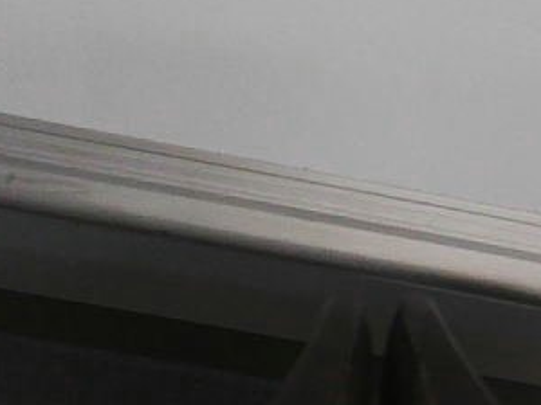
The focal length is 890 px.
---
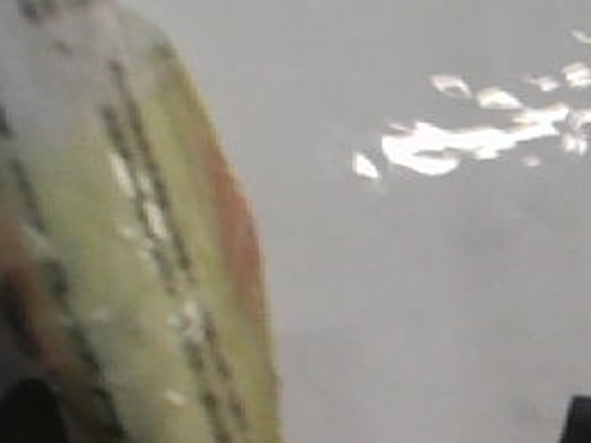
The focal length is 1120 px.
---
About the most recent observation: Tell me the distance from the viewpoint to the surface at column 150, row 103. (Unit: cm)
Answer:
10.1 cm or so.
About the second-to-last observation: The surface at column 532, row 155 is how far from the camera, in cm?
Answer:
Depth: 20.0 cm.
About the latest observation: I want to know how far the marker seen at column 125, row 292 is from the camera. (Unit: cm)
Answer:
The marker seen at column 125, row 292 sits about 9.9 cm away.
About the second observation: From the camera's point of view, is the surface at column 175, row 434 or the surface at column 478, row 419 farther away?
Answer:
The surface at column 478, row 419 is more distant.
